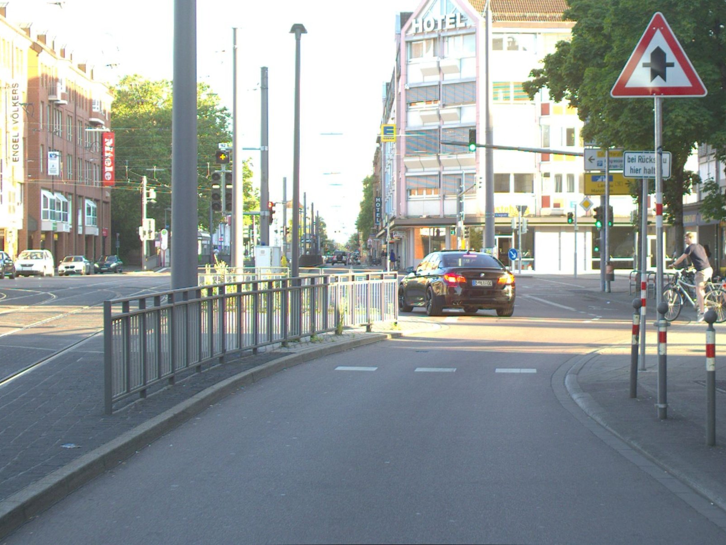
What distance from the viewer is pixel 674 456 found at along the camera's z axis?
1143 centimetres

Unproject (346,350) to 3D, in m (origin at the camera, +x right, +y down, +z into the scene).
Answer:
(-0.23, 1.10, 22.05)

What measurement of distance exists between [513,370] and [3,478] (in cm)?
1075

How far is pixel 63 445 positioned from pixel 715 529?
483cm

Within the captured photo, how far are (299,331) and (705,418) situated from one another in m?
8.70

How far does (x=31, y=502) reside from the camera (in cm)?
869

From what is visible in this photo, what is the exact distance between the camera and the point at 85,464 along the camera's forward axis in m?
10.1

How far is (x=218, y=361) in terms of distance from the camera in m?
17.7

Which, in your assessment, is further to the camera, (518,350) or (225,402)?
(518,350)

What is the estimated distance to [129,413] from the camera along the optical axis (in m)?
13.4

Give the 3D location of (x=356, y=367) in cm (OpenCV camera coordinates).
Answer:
(-9, 120, 1985)

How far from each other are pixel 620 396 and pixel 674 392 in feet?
2.80

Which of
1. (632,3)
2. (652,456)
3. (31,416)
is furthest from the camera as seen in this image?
(632,3)

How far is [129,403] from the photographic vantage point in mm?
13345

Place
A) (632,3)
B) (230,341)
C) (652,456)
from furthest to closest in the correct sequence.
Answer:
(632,3), (230,341), (652,456)

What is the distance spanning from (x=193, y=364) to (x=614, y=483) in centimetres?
689

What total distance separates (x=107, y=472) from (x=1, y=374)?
25.4 ft

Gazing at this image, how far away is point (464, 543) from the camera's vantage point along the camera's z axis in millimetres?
8213

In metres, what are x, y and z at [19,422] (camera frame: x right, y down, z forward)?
(-2.83, 1.23, 12.89)

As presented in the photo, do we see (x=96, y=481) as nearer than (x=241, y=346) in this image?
Yes

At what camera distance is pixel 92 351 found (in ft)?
69.6

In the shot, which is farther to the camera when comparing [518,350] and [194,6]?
[518,350]

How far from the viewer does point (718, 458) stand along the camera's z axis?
36.8ft
